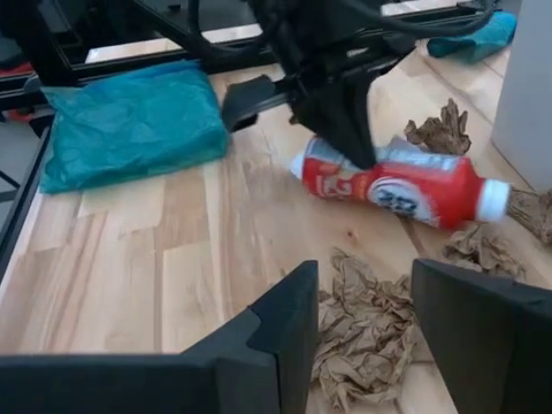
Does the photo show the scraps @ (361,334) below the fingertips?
yes
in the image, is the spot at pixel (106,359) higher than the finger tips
no
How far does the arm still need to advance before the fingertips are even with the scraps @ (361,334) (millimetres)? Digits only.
114
